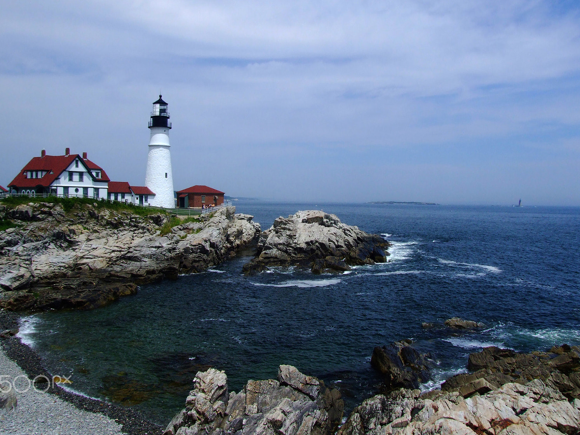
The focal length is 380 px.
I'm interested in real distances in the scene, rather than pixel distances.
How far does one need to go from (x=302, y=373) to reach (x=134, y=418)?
28.1 ft

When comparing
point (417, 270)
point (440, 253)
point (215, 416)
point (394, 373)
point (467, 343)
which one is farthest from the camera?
point (440, 253)

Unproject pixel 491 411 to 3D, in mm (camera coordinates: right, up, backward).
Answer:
(7491, -7203, -14227)

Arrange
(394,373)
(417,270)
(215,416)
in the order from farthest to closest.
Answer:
(417,270) → (394,373) → (215,416)

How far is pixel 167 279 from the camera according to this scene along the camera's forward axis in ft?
130

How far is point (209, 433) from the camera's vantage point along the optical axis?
14.8 m

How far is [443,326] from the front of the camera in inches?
1095

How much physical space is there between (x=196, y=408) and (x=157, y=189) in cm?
4609

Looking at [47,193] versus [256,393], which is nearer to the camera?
[256,393]

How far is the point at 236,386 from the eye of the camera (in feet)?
64.4

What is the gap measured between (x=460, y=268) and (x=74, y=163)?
166 feet

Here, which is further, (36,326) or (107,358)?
(36,326)

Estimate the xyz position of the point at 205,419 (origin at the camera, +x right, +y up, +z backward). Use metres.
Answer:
(-3.41, -8.13, -15.28)

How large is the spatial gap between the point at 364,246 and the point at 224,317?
28897 millimetres

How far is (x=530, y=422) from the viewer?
1385cm

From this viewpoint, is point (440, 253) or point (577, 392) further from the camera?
point (440, 253)

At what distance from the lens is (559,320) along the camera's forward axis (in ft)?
96.2

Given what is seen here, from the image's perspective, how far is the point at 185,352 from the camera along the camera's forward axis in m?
23.2

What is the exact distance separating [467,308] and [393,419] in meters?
20.3

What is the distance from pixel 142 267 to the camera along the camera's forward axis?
39801 millimetres

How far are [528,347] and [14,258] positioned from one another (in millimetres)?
42146

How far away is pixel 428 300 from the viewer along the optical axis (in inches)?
1343

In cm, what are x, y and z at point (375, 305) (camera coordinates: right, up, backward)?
(735, -755, -3283)
